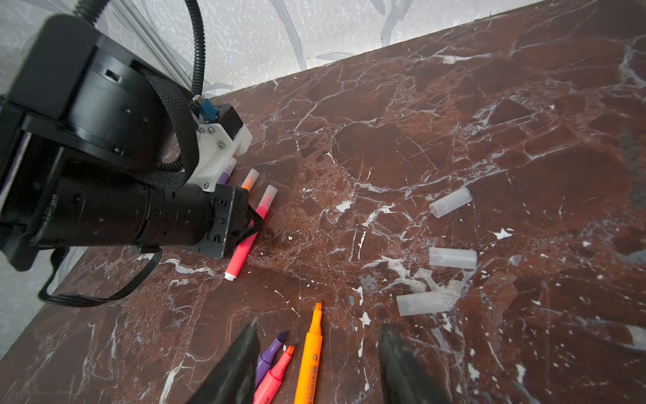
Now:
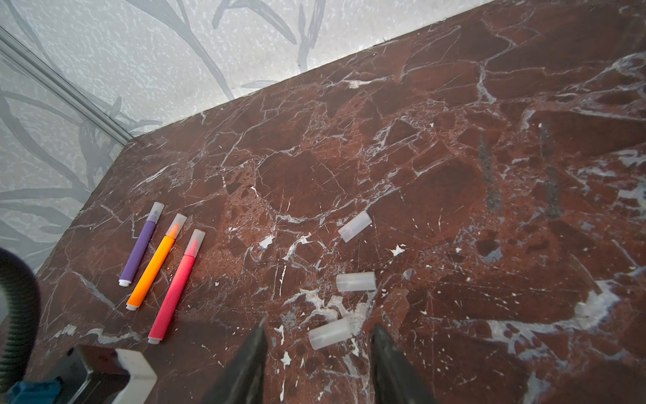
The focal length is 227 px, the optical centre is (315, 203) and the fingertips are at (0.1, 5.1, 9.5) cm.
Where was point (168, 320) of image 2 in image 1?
[241, 262]
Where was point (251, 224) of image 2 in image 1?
[327, 188]
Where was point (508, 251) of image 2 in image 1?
out of view
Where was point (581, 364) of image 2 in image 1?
out of view
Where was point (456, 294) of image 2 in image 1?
[582, 290]
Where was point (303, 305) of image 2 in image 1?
[385, 272]
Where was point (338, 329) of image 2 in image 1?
[431, 301]
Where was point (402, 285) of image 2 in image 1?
[509, 270]
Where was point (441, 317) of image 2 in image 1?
[560, 311]
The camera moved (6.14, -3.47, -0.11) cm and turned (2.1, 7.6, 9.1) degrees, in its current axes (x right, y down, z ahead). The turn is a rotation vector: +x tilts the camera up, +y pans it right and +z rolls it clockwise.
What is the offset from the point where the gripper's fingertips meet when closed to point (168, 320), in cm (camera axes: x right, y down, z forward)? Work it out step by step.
Same point in image 1: (241, 262)
Lens distortion: small
Corrected for the turn = (241, 262) rotated by (-2.1, -7.6, -9.1) degrees = (217, 288)
Shift in x = 217 − 168 = 49 px
Pixels from centre = 217 − 315 = -98 px
Depth = (focal length × move right − pixels from centre × move ahead) ÷ shift = (227 × 6.14 − (-98) × (-0.11)) ÷ 49 = (1393.78 − 10.78) ÷ 49 = 1383 ÷ 49 = 28.2 cm
Right of the camera ≈ -18.4 cm
Down from the camera ≈ 13.5 cm
From the fingertips = (right, down, depth) − fingertips = (-18.4, 13.5, 28.2) − (0.1, 5.1, 9.5) = (-18.5, 8.4, 18.7) cm
Is that point where the fingertips would close? no
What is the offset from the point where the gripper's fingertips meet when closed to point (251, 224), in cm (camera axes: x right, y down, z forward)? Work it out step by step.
Same point in image 1: (327, 188)
Lens distortion: small
Corrected for the turn = (327, 188) rotated by (-2.1, -7.6, -9.1) degrees = (295, 197)
Shift in x = 295 − 251 = 44 px
Pixels from centre = 295 − 315 = -20 px
Depth = (focal length × move right − pixels from centre × move ahead) ÷ shift = (227 × 6.14 − (-20) × (-0.11)) ÷ 44 = (1393.78 − 2.2) ÷ 44 = 1391.58 ÷ 44 = 31.6 cm
Right of the camera ≈ -8.9 cm
Down from the camera ≈ 2.7 cm
From the fingertips = (right, down, depth) − fingertips = (-8.9, 2.7, 31.6) − (0.1, 5.1, 9.5) = (-9.0, -2.4, 22.1) cm
Is that point where the fingertips would close? no
